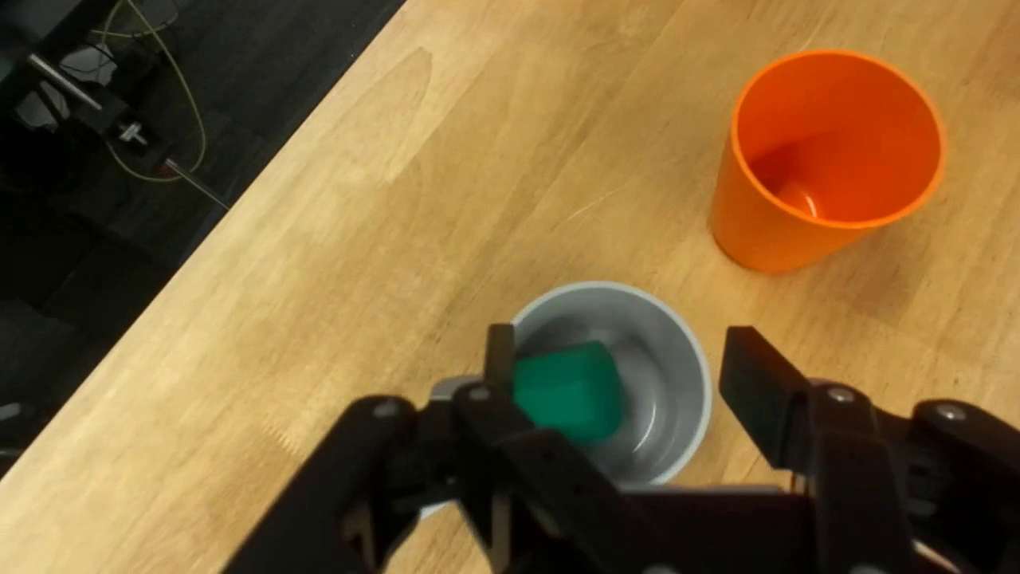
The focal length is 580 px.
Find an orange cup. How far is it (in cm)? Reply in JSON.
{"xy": [837, 152], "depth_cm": 27.2}
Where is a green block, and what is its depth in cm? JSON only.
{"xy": [569, 390], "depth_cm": 24.1}
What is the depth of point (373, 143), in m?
0.34
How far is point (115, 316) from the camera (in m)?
0.53
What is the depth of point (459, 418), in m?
0.12
